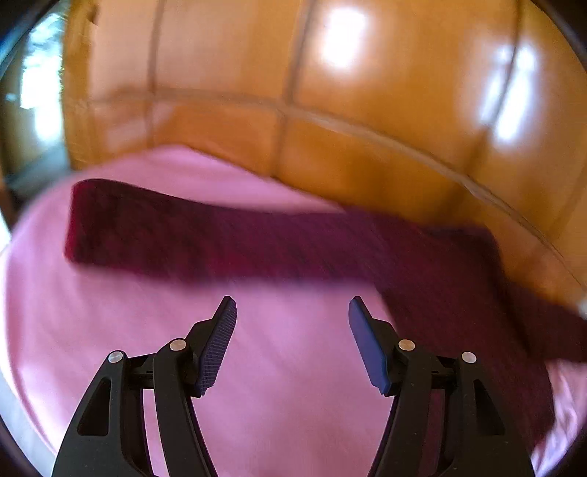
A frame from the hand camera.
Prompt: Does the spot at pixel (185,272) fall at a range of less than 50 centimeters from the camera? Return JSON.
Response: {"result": true}

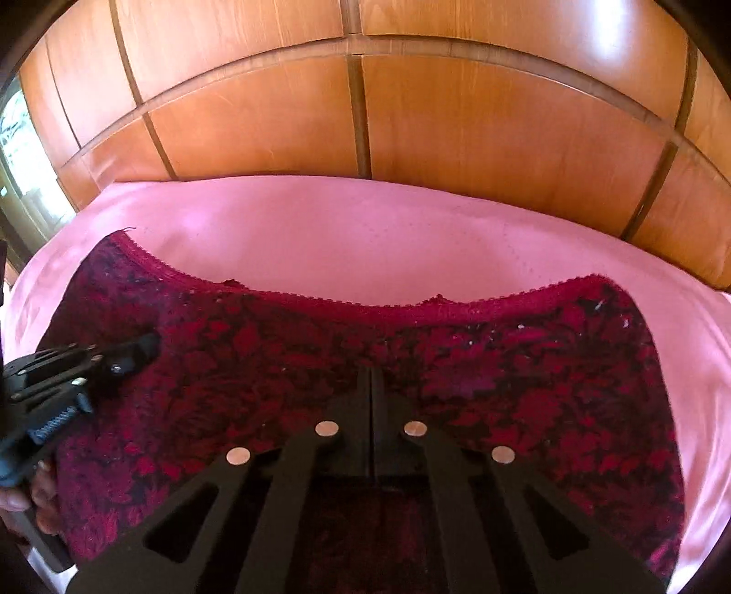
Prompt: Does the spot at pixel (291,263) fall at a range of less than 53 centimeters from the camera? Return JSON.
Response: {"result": true}

